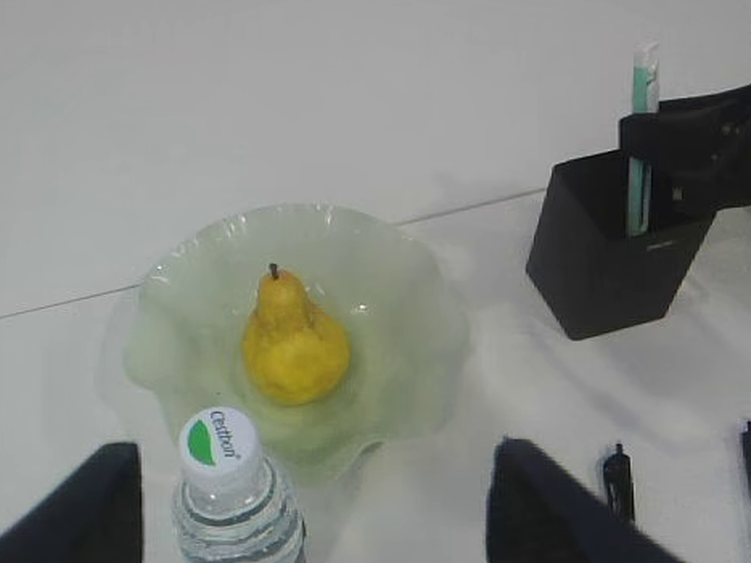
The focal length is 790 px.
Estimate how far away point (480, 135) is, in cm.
69.8
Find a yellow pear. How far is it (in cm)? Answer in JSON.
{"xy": [293, 343], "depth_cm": 48.5}
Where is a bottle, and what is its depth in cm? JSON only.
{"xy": [237, 515], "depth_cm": 32.8}
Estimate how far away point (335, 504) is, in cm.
48.3
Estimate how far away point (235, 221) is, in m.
0.569
